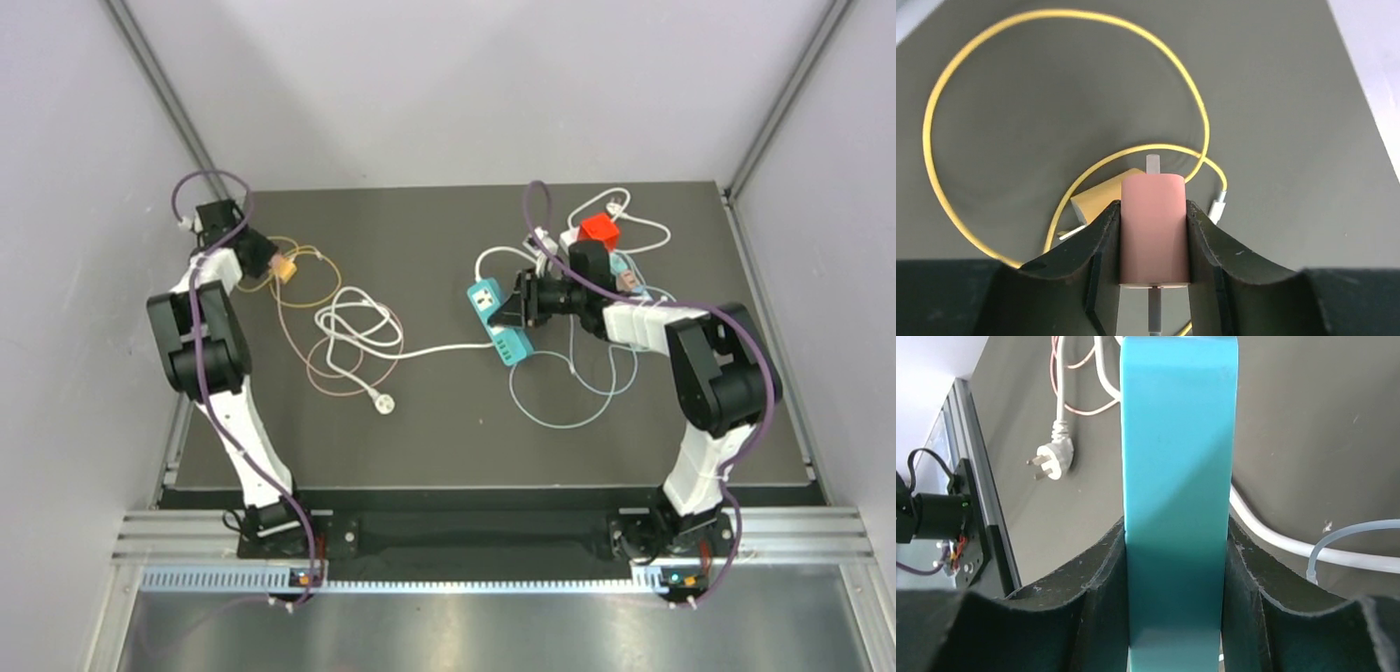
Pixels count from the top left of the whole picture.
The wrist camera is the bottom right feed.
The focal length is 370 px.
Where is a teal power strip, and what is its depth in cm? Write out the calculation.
Location: (1179, 450)
Edges: (1124, 514), (1228, 514)
Apparent size = 1228 - 1124 = 104 px
Physical size: about 3.0 cm
Depth = focal length * physical size / apparent size = 370 * 3.0 / 104 = 10.7 cm
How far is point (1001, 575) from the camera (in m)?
0.427
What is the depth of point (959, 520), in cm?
49.5
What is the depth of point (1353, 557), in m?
0.180
